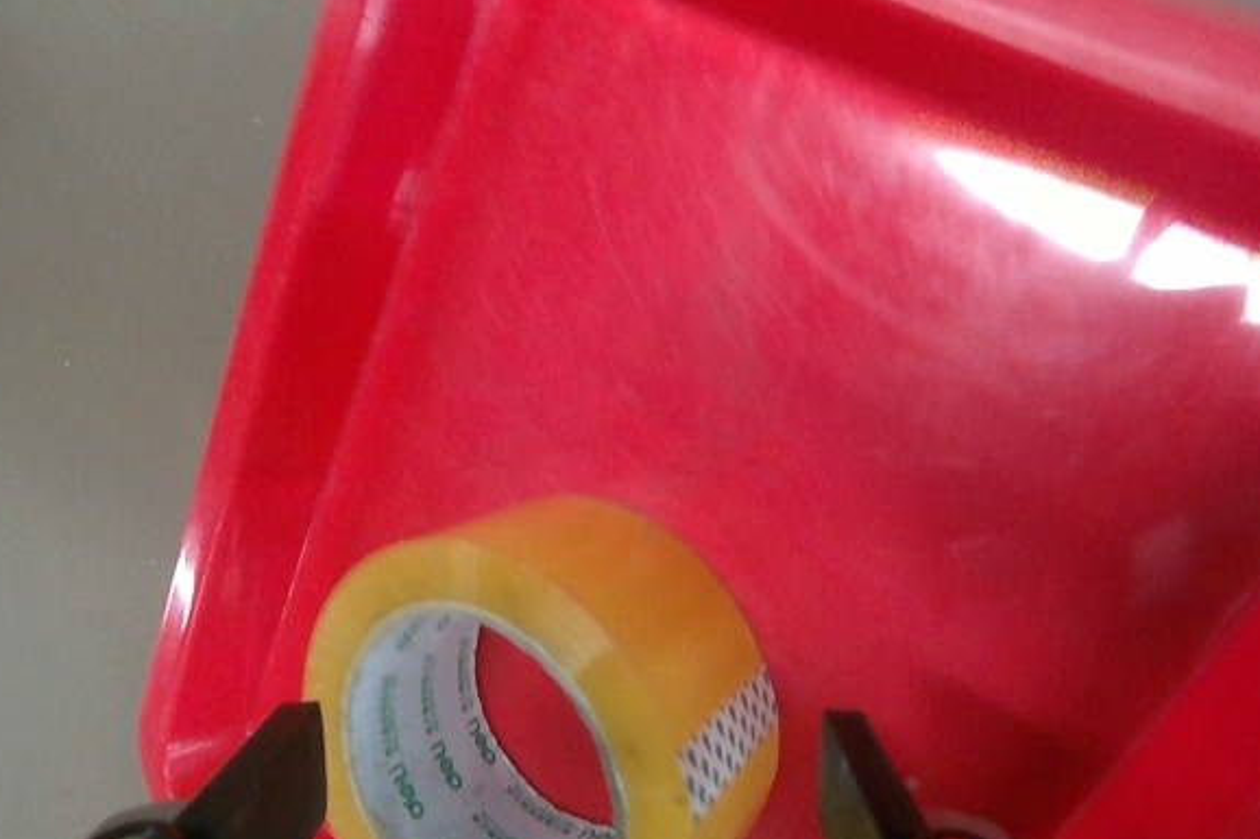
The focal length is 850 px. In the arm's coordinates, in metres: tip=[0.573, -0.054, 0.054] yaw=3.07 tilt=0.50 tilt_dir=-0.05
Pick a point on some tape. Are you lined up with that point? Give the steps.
Tape: at (585, 593)
Where the gripper would land: (597, 714)
Offset right in the picture ~ -0.007 m
Offset up in the picture ~ 0.023 m
Picture right, in the arm's axes = (cos(yaw), sin(yaw)) = (cos(3.07), sin(3.07)) = (-0.997, 0.072)
Picture up, in the arm's axes = (-sin(yaw), cos(yaw)) = (-0.072, -0.997)
Move = offset right * picture right + offset up * picture up = -0.007 * (-0.997, 0.072) + 0.023 * (-0.072, -0.997) = (0.005, -0.023) m
New position = tip + move = (0.573, -0.054) + (0.005, -0.023) = (0.578, -0.077) m
Length of the move = sqrt(0.005**2 + (-0.023)**2) = 0.024 m
Lined up (within 0.02 m)? 0.024 >= 0.02, so no
